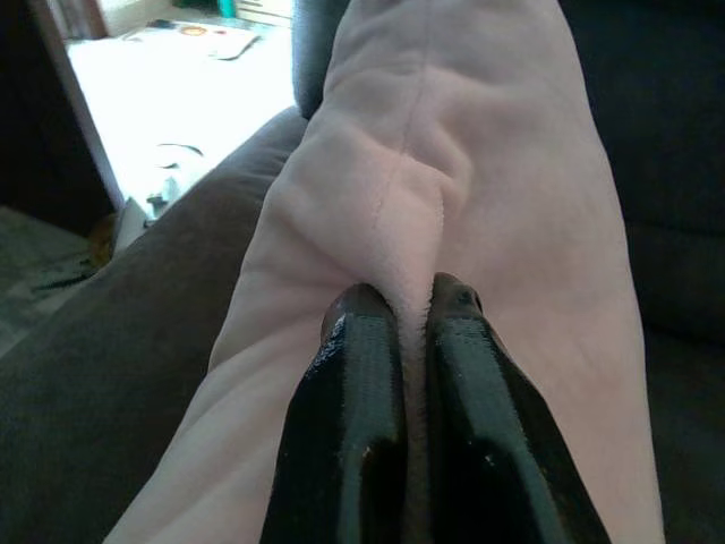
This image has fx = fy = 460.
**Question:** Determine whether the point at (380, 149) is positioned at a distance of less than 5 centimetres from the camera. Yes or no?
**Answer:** No.

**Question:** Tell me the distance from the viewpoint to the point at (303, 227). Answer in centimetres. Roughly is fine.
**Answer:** Somewhere near 11 centimetres.

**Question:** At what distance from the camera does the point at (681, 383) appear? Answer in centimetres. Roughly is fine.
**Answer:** Maybe 45 centimetres.

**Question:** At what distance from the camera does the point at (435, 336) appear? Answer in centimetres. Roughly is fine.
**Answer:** That's 7 centimetres.

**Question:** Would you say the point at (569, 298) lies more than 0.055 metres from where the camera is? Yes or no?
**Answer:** Yes.

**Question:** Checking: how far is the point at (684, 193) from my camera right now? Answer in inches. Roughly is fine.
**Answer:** About 17 inches.

